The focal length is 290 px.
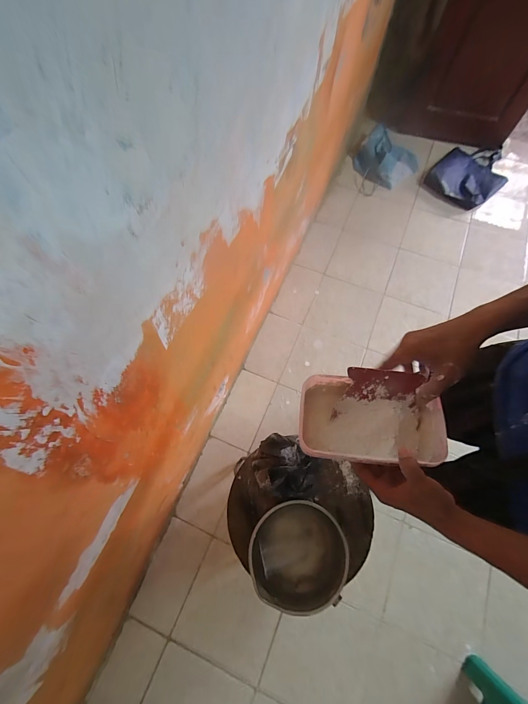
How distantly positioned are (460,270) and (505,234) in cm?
40.2

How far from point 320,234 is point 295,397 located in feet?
2.984

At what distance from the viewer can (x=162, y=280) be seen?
0.430 metres

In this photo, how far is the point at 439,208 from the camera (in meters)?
1.679

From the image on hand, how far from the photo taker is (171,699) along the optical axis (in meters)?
0.872

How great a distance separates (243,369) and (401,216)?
1.261 metres

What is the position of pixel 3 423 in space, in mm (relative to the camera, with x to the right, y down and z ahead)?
(-237, 65, 266)

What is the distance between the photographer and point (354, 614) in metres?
0.942

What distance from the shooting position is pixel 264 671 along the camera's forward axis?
0.892 meters

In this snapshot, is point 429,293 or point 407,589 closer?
point 407,589

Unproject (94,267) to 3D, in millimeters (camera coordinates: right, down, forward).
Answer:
(-173, -86, 299)

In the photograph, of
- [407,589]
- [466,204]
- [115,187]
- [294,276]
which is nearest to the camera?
[115,187]

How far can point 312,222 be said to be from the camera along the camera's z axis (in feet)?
5.089

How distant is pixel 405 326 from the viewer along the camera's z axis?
1429 mm

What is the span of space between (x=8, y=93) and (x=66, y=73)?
4.8 cm

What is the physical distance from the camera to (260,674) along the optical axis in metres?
0.891

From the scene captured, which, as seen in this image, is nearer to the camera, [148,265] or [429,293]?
[148,265]

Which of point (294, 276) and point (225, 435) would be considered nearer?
point (225, 435)

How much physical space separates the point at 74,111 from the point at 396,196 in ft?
6.176

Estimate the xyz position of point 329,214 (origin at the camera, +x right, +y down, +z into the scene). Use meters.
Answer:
(0.352, -0.745, 1.579)

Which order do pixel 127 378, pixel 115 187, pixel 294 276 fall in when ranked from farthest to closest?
1. pixel 294 276
2. pixel 127 378
3. pixel 115 187

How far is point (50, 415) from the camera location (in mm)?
316

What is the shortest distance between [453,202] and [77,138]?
2.060m
